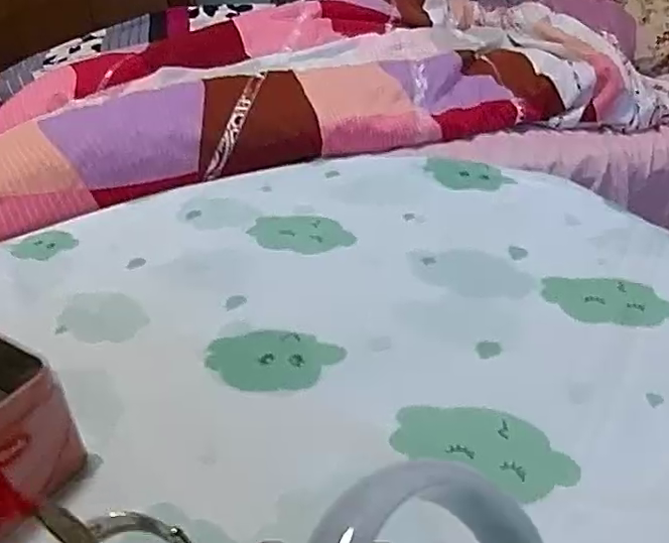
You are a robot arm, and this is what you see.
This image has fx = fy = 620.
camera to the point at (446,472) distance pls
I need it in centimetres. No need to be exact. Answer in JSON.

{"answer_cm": 13}

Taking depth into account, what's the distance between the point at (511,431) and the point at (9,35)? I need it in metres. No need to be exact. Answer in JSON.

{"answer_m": 3.35}

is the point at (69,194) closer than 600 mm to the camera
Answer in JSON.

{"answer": false}

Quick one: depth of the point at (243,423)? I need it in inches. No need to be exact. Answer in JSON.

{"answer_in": 10}

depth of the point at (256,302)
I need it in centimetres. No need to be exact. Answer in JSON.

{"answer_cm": 32}

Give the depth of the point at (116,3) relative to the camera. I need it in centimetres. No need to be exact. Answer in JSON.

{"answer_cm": 289}

